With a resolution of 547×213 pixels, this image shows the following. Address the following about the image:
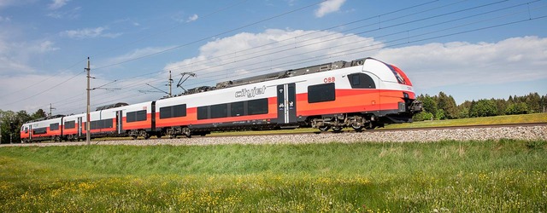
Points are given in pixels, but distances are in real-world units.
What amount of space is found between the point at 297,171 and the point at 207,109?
14098 millimetres

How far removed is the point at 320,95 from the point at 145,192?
13.4 metres

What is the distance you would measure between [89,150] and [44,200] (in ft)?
90.5

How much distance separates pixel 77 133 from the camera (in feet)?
165

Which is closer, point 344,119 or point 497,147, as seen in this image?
point 497,147

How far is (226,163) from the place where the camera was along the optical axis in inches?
805

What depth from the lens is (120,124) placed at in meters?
40.6

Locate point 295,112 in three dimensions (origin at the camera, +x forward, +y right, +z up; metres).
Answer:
(22.12, 1.31, -0.33)

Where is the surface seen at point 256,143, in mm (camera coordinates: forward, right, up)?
(22406, -1011, -2255)

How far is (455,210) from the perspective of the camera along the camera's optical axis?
16.9ft

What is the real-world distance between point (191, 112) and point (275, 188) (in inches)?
908

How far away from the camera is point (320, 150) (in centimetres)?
1822

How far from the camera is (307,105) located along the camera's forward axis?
21500mm

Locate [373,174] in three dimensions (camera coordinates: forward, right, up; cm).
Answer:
(1139, 310, -209)

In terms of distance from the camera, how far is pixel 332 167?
1579cm

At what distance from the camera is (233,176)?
12992 mm

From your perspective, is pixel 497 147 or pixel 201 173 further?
pixel 201 173

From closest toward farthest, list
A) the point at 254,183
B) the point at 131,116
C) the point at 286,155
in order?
the point at 254,183, the point at 286,155, the point at 131,116

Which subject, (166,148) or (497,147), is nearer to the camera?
(497,147)

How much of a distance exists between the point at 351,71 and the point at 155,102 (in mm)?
21854

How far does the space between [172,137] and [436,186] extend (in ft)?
94.5

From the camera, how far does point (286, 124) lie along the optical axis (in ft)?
75.5

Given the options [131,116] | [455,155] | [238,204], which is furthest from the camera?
[131,116]
